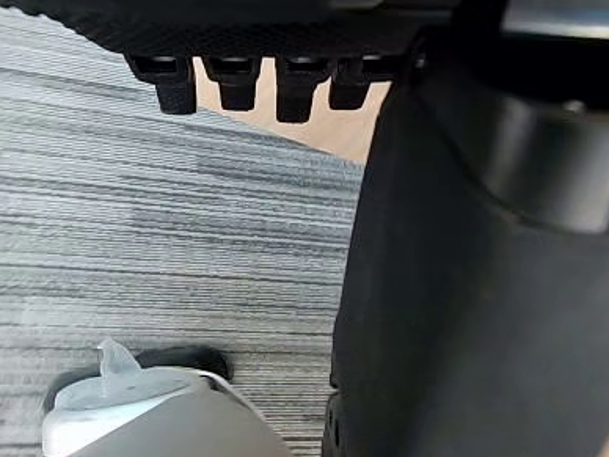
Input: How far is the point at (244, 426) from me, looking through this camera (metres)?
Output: Maybe 0.12 metres.
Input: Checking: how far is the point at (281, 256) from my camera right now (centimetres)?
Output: 61 centimetres or so.
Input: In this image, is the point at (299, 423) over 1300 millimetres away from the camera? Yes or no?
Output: no
